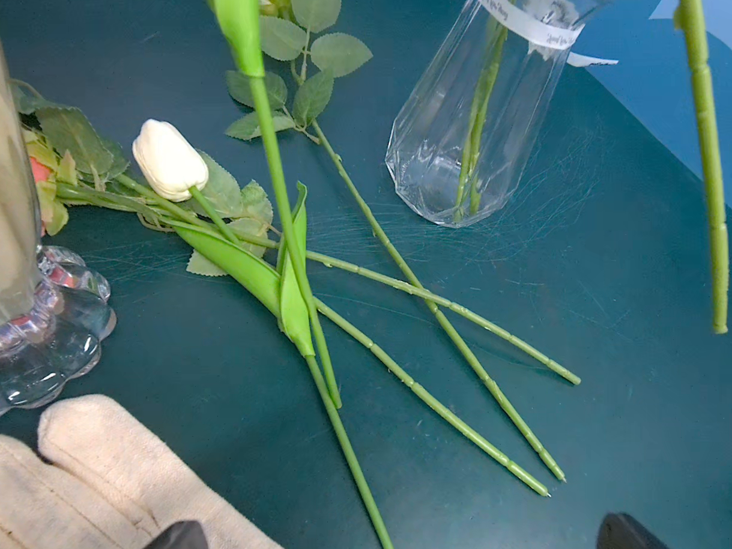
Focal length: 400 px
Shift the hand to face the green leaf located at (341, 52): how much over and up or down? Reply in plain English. Jog 5.6 cm left and 10.1 cm up.
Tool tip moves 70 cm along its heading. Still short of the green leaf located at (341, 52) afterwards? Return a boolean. false
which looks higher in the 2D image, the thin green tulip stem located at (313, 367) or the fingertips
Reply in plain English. The thin green tulip stem located at (313, 367) is higher in the 2D image.
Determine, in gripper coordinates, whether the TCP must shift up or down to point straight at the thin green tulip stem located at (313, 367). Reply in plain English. It's down.
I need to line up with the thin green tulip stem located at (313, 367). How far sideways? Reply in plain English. Something like 5.2 cm left.
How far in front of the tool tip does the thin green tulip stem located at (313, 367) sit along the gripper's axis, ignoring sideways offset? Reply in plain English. Something like 12.3 cm.
